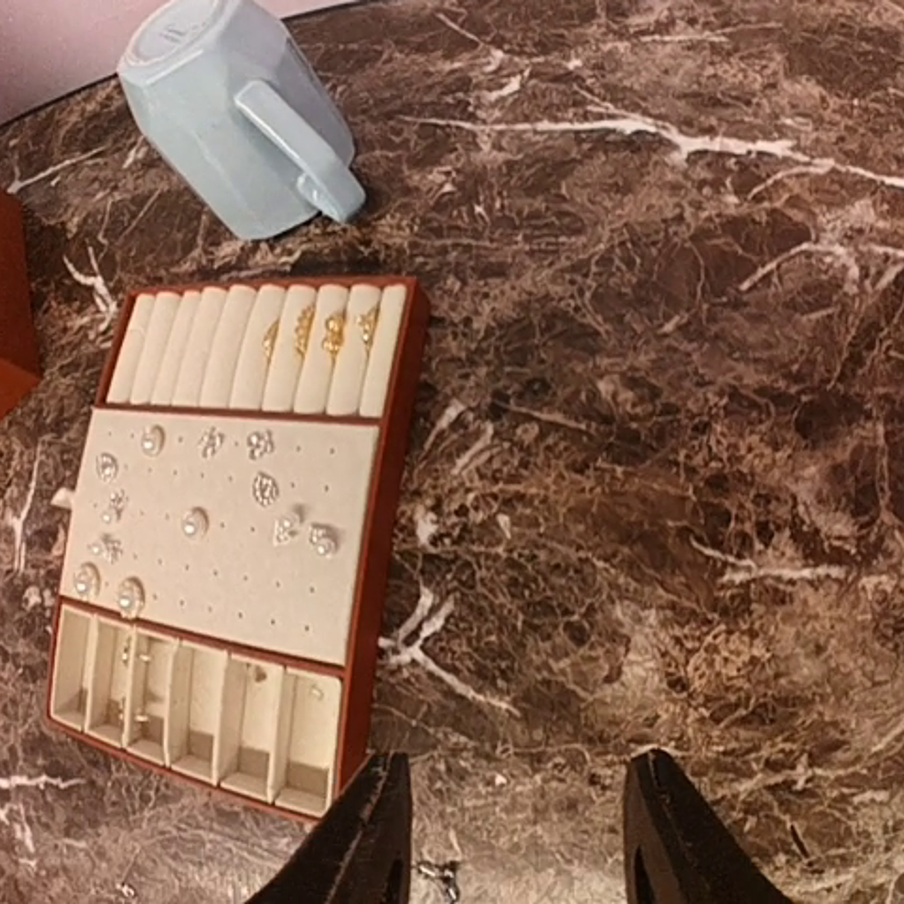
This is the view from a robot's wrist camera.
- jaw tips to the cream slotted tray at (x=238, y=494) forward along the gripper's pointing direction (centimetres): 14.3
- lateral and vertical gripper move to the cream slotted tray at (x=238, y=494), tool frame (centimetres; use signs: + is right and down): [-10.9, 2.9]
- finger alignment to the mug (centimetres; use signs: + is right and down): [-11.5, -12.4]
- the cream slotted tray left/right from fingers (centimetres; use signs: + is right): -10.9
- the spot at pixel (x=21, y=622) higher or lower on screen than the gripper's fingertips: higher
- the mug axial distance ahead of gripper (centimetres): 18.8
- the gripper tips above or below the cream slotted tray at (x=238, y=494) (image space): below
